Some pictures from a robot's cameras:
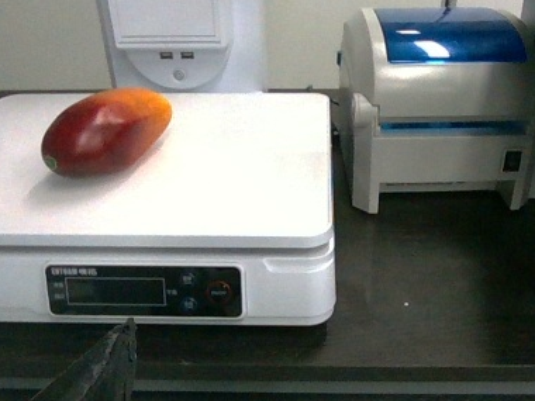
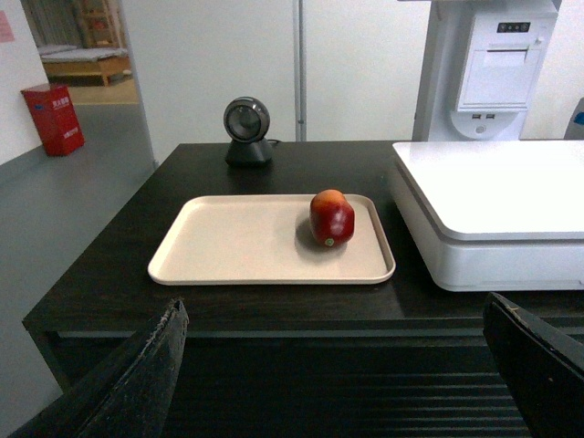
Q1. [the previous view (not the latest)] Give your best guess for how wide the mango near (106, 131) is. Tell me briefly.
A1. Roughly 2.5 inches.

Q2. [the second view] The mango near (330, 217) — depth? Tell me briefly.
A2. That's 18.4 inches.

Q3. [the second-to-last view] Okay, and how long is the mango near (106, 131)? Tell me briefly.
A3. Best guess, 4.1 inches.

